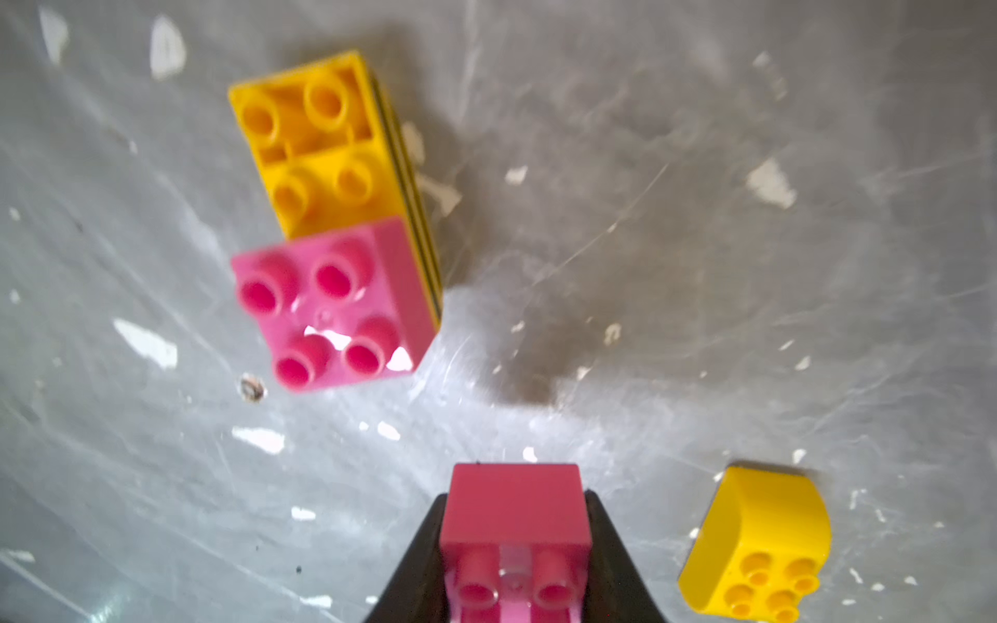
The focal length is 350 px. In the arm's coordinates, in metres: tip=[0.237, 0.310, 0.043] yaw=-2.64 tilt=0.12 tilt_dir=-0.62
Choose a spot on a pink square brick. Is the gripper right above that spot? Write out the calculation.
Pink square brick: pixel (514, 535)
Going straight down, the gripper lands at: (512, 513)
Error right in the picture ≈ 0.001 m
Error up in the picture ≈ 0.014 m (measured in the arm's xy plane; from this camera angle, the point appears below the landing spot)
Picture right, in the arm's axes = (cos(yaw), sin(yaw)) = (cos(-2.64), sin(-2.64)) = (-0.877, -0.481)
Picture up, in the arm's axes = (-sin(yaw), cos(yaw)) = (0.481, -0.877)
Move = error right × picture right + error up × picture up = 0.001 × (-0.877, -0.481) + 0.014 × (0.481, -0.877) = (0.006, -0.013) m
Goal = tip + move = (0.237, 0.310) + (0.006, -0.013) = (0.243, 0.297) m
Distance to move = √(0.006² + (-0.013)²) = 0.014 m
Lined up (within 0.02 m)? 0.014 < 0.02, so yes
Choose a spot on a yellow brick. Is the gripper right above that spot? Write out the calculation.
Yellow brick: pixel (756, 561)
Going straight down, the gripper lands at: (512, 513)
Error right in the picture ≈ 0.085 m
Error up in the picture ≈ -0.036 m
Picture right, in the arm's axes = (cos(yaw), sin(yaw)) = (cos(-2.64), sin(-2.64)) = (-0.877, -0.481)
Picture up, in the arm's axes = (-sin(yaw), cos(yaw)) = (0.481, -0.877)
Move = error right × picture right + error up × picture up = 0.085 × (-0.877, -0.481) + (-0.036) × (0.481, -0.877) = (-0.092, -0.009) m
Goal = tip + move = (0.237, 0.310) + (-0.092, -0.009) = (0.145, 0.301) m
Distance to move = √((-0.092)² + (-0.009)²) = 0.092 m
Lined up (within 0.02 m)? 0.092 ≥ 0.02, so no
